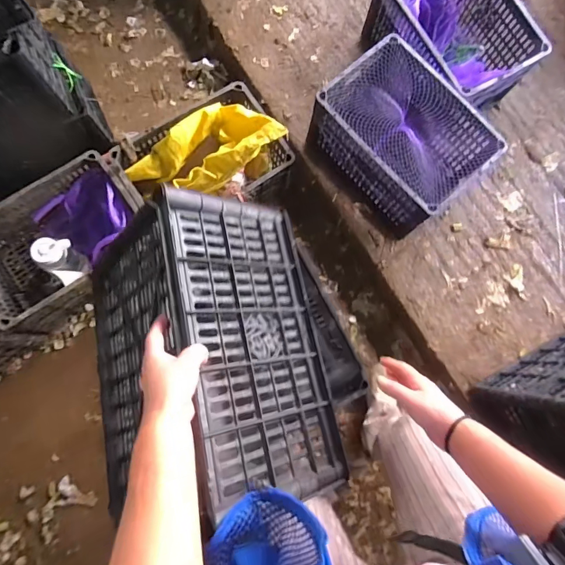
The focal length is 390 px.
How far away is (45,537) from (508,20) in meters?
1.978

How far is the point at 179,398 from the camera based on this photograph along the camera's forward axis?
0.396 metres

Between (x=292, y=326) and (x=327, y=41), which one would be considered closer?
(x=292, y=326)

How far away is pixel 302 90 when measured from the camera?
1254 mm

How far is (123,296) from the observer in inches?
24.77

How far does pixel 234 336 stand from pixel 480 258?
954mm

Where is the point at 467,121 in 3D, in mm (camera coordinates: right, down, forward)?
(493, -430, 1035)

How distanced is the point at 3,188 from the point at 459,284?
140.6 cm

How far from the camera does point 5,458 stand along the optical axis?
1.103 metres

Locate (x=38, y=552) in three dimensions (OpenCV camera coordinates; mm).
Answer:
(-694, 766, 1098)

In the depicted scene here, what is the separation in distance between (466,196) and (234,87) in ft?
2.526

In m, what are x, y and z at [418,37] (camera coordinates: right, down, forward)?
(0.381, -0.686, 1.082)

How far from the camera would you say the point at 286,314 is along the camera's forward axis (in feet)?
1.915

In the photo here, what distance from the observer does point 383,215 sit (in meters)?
1.163

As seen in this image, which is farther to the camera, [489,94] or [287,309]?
[489,94]

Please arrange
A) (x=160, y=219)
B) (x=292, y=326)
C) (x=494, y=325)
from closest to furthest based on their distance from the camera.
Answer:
(x=160, y=219) → (x=292, y=326) → (x=494, y=325)

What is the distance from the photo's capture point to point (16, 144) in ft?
3.372

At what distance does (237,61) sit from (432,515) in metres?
1.317

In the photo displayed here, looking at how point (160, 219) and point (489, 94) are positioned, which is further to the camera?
point (489, 94)

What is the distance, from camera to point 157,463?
34.7 centimetres

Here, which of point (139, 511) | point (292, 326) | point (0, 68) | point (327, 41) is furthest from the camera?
point (327, 41)

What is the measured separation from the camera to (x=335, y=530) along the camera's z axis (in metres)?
0.675

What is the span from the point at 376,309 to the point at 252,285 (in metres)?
0.755
